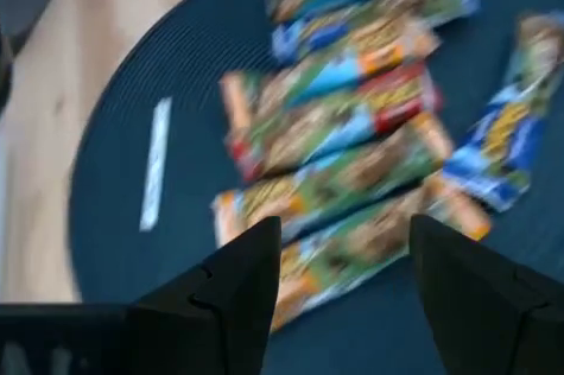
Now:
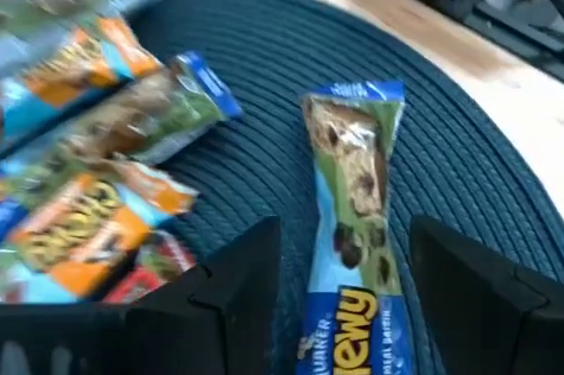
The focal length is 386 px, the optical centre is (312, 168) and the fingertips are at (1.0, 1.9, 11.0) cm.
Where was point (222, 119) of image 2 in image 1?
[467, 14]
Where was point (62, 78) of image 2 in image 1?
out of view
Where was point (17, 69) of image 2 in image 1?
out of view
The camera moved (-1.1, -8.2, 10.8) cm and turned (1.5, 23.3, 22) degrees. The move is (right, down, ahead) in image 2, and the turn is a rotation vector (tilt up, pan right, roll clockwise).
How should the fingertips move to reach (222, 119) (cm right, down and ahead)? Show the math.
In image 1: (467, 14)
Lens distortion: small
Without the rotation = (467, 14) rotated by (-1.5, -23.3, -22) degrees = (243, 17)
Parallax in y = 17 - 119 = -102 px
Pixels from centre = 17 - 168 = -151 px
Depth = (focal length * move down - pixels from centre * move ahead) / parallax = (386 * (-8.2) - (-151) * 10.8) / (-102) = (-3165.2 - (-1630.8)) / (-102) = -1534.4 / (-102) = 15.0 cm
Right of the camera = (x - centre x) * depth / focal length = (222 - 312) * 15.0 / 386 = -3.5 cm
Down from the camera = (y - centre y) * depth / focal length = (119 - 168) * 15.0 / 386 = -1.9 cm
Offset = (right, down, depth) - fingertips = (-3.5, -1.9, 15.0) - (1.0, 1.9, 11.0) = (-4.5, -3.8, 4.0) cm
Between the fingers? no
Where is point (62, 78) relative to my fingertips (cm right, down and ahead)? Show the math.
In image 1: out of view, so can't triangulate
Depth by eye: about 15.2 cm
Right of the camera: about -10.0 cm
Down from the camera: about -3.6 cm
Offset = (right, down, depth) - fingertips = (-10.0, -3.6, 15.2) - (1.0, 1.9, 11.0) = (-11.0, -5.5, 4.2) cm
Between the fingers? no
